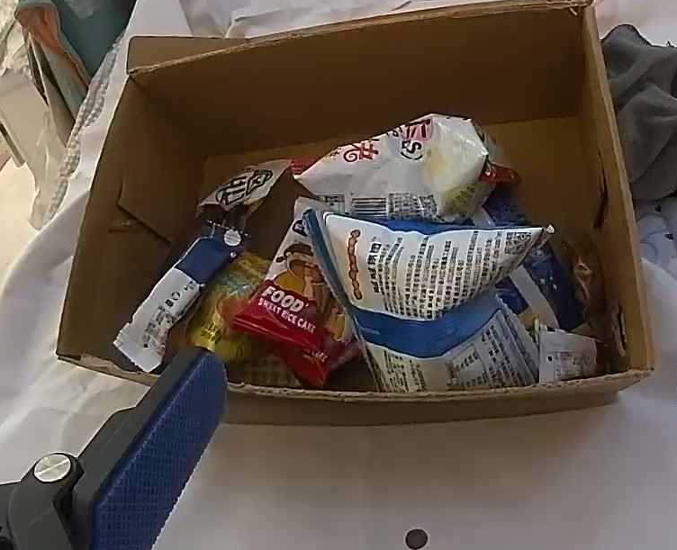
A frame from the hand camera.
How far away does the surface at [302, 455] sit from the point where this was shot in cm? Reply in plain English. The camera is 28.2 cm from the surface at [302, 455].
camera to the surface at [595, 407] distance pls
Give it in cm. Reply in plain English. It's 24.3 cm away.
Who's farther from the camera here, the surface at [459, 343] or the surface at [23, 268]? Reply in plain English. That would be the surface at [23, 268].
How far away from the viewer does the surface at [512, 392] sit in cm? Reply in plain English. 18.9 cm.
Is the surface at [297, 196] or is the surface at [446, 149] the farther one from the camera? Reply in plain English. Probably the surface at [297, 196].
